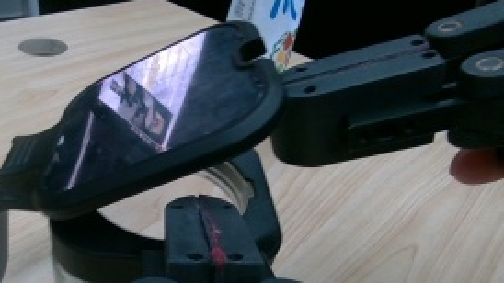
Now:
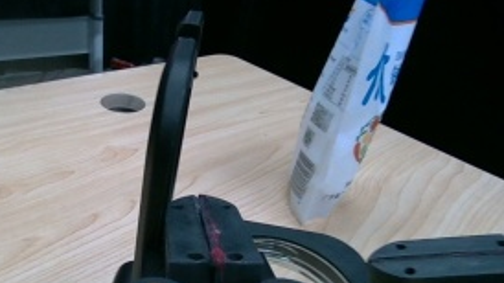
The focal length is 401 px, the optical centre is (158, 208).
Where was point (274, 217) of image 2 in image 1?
hidden
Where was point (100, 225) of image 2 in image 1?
hidden
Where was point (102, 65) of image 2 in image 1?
hidden
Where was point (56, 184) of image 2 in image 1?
out of view
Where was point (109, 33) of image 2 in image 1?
out of view
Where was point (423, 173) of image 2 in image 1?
hidden
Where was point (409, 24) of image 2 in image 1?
out of view
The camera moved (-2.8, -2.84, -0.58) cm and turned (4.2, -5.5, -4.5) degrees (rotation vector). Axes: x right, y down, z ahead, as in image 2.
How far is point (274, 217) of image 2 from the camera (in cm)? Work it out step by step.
In image 1: hidden, so can't triangulate
Depth by eye ≈ 31.1 cm
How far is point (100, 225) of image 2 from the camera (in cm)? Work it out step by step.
In image 1: hidden, so can't triangulate
Depth by eye ≈ 28.2 cm
